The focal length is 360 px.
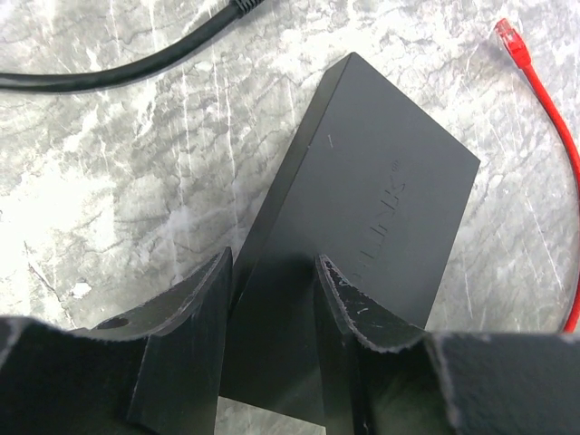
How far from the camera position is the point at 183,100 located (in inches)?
6.07

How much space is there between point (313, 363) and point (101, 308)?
9.1 centimetres

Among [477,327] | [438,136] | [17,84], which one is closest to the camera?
[17,84]

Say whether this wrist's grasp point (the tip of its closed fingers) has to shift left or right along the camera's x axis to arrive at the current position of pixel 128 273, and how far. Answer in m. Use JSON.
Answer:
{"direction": "left", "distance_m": 0.059}

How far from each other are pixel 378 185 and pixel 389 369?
0.133 meters

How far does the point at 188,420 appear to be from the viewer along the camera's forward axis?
8.2cm

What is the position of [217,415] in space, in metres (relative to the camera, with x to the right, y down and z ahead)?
(-0.032, 0.088, 0.159)

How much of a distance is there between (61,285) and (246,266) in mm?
71

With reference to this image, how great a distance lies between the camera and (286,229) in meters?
0.152

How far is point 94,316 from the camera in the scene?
138mm

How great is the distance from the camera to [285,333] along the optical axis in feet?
0.496

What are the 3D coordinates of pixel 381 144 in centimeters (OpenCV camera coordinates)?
(4.5, -3.7, 17.2)

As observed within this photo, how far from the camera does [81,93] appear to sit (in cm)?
13.7

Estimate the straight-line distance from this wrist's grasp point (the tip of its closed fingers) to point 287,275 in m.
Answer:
0.009

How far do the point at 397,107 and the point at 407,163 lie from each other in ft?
0.094

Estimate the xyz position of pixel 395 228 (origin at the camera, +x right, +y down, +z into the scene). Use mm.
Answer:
(52, 4, 174)

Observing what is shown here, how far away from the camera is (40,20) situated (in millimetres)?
132

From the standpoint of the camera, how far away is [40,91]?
0.131 m

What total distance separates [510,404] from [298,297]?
12.6cm

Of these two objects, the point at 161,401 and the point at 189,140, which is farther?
the point at 189,140

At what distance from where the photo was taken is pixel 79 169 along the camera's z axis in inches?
5.38

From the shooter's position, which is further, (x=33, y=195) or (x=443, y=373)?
(x=33, y=195)

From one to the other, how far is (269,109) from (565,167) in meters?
0.258

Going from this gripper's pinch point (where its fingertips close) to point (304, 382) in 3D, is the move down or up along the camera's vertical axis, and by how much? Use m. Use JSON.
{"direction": "down", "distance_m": 0.054}

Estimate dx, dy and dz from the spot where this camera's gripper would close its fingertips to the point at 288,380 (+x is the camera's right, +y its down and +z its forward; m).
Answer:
(0.006, 0.051, 0.002)

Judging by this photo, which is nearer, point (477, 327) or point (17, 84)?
point (17, 84)

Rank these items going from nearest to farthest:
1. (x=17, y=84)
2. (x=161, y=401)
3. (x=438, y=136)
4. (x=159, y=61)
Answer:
(x=161, y=401) → (x=17, y=84) → (x=159, y=61) → (x=438, y=136)
